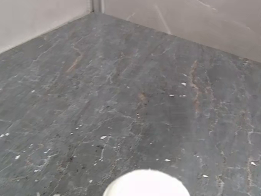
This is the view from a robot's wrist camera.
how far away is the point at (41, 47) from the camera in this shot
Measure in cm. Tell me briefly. The point at (41, 47) appears at a camera distance of 62.7 centimetres.
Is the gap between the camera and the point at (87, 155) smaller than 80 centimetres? Yes.
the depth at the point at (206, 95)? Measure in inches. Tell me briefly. The camera sees the point at (206, 95) at a depth of 19.3 inches.
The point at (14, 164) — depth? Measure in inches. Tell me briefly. The point at (14, 164) has a depth from the camera of 14.2 inches.
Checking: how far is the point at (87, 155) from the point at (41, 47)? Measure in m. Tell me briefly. The point at (87, 155) and the point at (41, 47) are 0.346 metres apart.
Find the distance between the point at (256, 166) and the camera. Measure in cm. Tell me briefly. The point at (256, 166) sits 35.9 centimetres from the camera.
